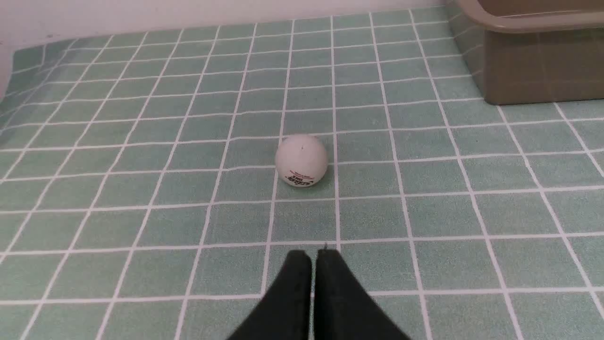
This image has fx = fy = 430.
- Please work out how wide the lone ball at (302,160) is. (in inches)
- 1.6 in
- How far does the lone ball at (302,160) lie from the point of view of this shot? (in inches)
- 12.2 in
